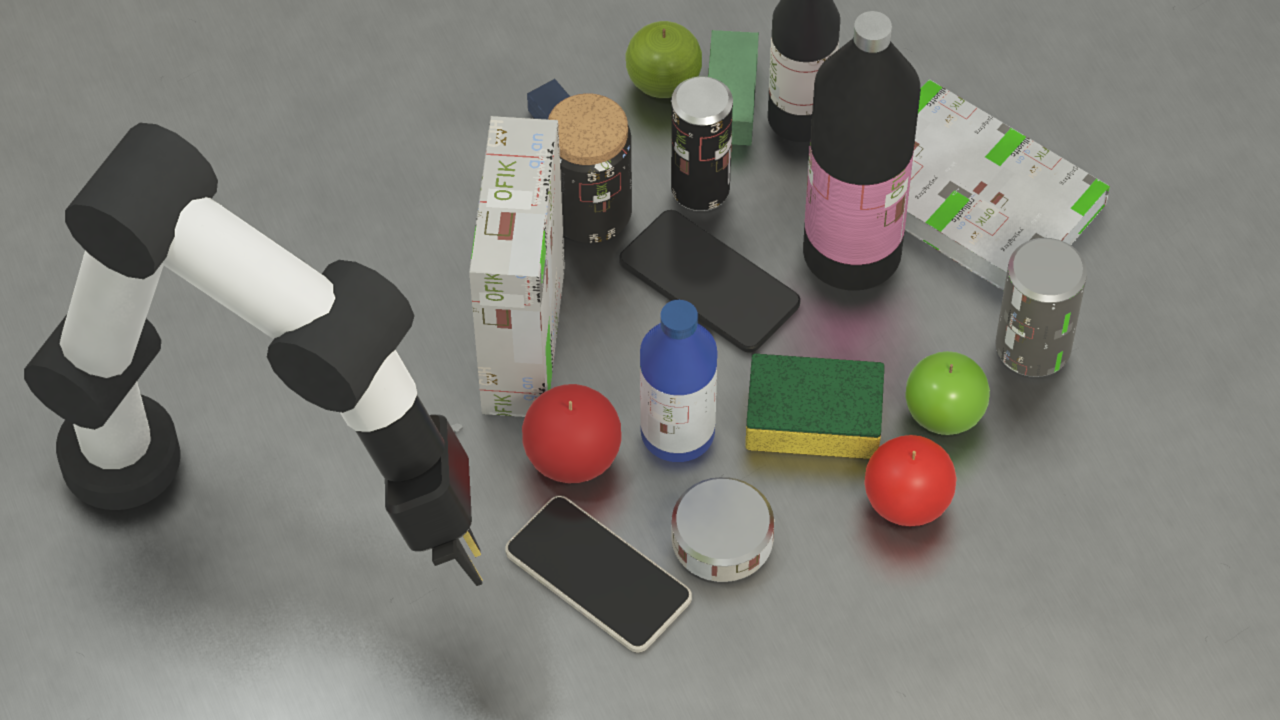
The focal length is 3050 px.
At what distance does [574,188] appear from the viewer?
2.648m

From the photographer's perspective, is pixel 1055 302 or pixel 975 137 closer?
pixel 1055 302

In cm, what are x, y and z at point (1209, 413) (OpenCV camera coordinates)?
(48.8, 4.6, 261.8)

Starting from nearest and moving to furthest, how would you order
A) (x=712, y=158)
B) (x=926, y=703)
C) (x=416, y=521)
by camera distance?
(x=416, y=521)
(x=926, y=703)
(x=712, y=158)

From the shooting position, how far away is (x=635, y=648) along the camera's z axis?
2487 millimetres

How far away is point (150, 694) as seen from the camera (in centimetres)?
247.4

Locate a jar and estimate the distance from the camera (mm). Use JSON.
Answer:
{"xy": [594, 167], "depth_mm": 2625}

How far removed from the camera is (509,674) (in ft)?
8.145

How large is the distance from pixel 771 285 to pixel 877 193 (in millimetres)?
158

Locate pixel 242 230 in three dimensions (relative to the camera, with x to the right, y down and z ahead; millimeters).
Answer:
(-288, -94, 2215)

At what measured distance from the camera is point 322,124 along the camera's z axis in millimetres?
2794

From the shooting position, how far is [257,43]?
284.6 cm

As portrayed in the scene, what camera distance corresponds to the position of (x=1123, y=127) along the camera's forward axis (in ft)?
9.145

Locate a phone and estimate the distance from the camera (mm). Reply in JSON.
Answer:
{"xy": [598, 573], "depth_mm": 2525}

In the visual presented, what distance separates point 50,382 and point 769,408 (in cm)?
59.6

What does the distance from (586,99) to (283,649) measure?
544mm

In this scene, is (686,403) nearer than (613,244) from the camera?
Yes

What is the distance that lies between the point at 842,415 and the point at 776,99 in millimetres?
335

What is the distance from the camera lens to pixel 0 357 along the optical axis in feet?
8.710
